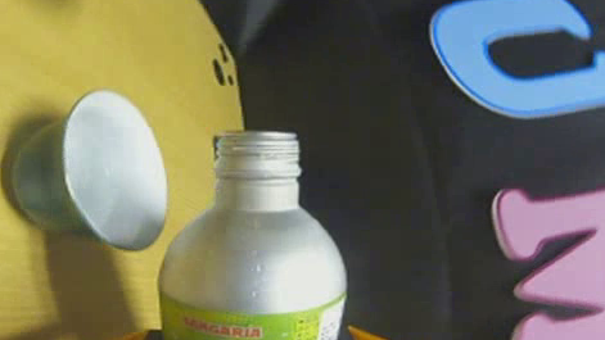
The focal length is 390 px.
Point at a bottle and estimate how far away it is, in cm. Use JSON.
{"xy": [254, 279], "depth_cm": 11.1}
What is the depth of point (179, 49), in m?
0.41
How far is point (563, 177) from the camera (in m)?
0.42
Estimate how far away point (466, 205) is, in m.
0.48
